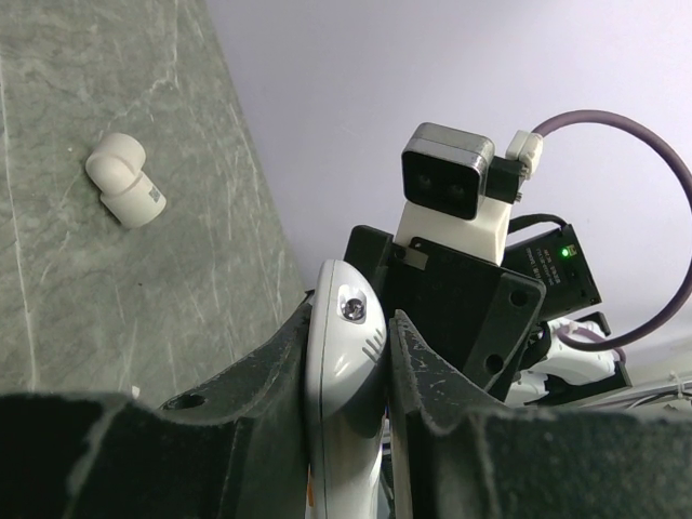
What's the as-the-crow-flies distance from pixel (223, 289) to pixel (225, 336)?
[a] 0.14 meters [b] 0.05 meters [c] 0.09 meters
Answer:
b
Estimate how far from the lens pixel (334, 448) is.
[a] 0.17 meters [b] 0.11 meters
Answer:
b
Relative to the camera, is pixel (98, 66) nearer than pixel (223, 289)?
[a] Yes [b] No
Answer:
a
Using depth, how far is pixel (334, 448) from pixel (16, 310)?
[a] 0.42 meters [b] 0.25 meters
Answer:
b
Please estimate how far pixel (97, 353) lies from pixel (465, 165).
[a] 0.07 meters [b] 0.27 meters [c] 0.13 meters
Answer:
b
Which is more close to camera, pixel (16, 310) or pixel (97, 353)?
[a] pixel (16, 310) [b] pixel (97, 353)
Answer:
a
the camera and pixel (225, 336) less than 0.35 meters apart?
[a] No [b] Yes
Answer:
a
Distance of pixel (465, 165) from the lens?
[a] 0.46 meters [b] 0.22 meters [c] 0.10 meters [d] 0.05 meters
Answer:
b
